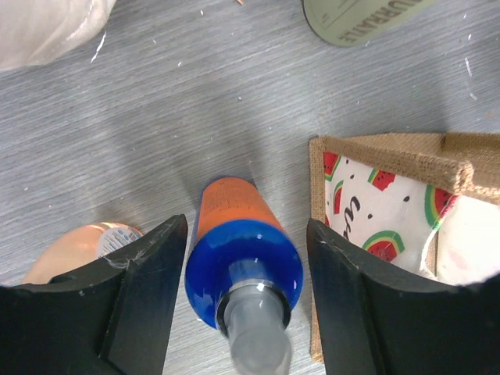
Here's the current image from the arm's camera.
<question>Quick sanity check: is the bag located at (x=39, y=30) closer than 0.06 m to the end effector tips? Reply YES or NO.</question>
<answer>NO</answer>
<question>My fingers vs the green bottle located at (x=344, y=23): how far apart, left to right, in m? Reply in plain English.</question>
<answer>Probably 0.067 m right.</answer>
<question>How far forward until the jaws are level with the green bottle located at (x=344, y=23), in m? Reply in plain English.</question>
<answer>Approx. 0.139 m.</answer>
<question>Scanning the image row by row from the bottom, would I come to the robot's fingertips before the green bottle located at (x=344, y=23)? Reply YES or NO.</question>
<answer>YES.</answer>
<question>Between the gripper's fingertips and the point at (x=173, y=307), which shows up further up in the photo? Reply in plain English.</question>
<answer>The gripper's fingertips are further up in the photo.</answer>
